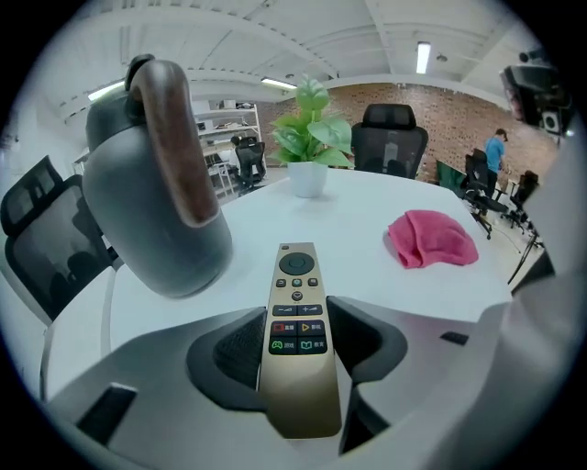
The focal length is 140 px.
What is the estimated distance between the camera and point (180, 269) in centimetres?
10.8

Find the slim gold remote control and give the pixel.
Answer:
[296, 321]

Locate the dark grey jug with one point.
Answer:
(151, 183)

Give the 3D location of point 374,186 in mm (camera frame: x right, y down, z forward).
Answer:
(234, -134, 364)

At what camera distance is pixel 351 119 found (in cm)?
301.7

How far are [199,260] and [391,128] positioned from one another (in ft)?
3.871

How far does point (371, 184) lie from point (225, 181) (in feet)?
9.712

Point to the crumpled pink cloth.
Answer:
(430, 239)

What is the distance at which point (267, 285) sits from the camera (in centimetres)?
14.2

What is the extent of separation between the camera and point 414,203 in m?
0.264

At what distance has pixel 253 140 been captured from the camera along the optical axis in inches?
78.77

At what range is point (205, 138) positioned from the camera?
2142 millimetres

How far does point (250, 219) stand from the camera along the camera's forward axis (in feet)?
0.864

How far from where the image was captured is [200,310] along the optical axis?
0.117m

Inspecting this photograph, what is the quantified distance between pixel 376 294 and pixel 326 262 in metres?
0.066

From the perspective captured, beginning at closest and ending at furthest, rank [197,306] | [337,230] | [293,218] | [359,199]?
[197,306]
[337,230]
[293,218]
[359,199]

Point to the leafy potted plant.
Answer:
(309, 128)

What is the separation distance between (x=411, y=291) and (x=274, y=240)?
7.26 inches

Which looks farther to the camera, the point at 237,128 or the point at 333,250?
the point at 237,128

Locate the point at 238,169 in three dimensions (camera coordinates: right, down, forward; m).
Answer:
(-1.035, -1.141, 2.276)

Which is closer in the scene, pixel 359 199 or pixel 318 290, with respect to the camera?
pixel 318 290
